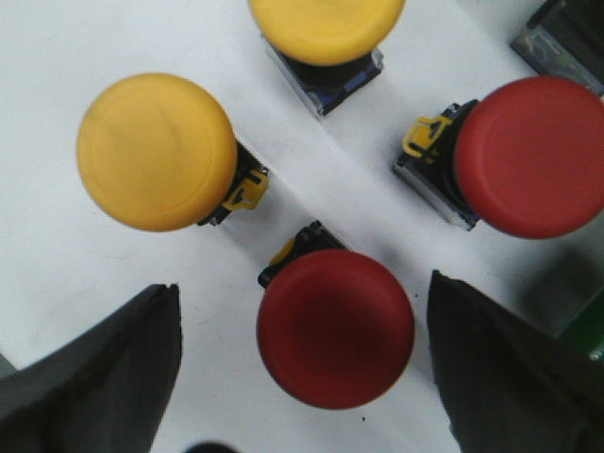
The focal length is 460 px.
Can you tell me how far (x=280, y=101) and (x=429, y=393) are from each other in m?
0.131

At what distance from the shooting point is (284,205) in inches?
7.29

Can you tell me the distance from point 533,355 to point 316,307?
48mm

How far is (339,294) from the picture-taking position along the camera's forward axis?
111 millimetres

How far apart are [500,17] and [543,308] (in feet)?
0.378

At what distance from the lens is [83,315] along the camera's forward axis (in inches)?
7.37

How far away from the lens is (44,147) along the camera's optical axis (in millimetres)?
185

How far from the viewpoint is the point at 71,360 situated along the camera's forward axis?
0.251 feet

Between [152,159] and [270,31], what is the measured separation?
4.2cm

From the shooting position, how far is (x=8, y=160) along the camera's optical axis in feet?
0.609

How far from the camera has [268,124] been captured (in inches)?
7.25

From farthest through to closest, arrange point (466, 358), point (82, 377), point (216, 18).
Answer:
point (216, 18)
point (466, 358)
point (82, 377)

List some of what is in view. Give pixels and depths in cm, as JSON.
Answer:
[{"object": "red button", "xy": [337, 328], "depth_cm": 11.1}, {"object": "yellow button", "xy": [158, 152], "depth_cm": 10.9}]

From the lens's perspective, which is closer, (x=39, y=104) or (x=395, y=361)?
(x=395, y=361)

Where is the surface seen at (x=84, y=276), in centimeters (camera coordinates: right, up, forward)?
(-8.7, -2.9, 18.7)

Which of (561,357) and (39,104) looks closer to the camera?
(561,357)

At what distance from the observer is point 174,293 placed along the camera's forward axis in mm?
113

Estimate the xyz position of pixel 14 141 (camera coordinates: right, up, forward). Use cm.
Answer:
(-11.4, 2.6, 18.5)
